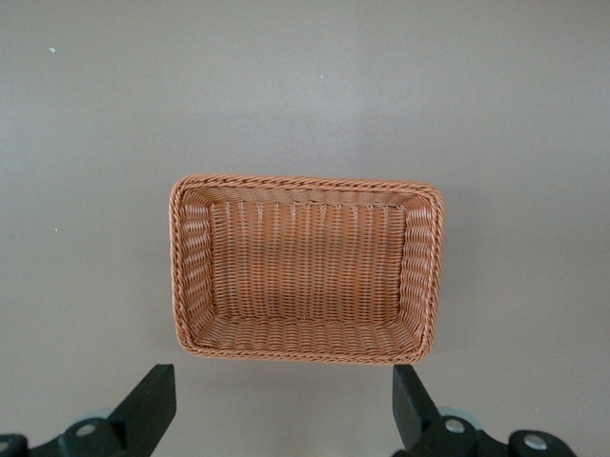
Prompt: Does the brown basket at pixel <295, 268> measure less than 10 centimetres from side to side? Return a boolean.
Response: False

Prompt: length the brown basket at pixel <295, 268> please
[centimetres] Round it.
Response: ~34 centimetres.

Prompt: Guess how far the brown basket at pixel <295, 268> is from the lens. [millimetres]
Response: ~533 millimetres.

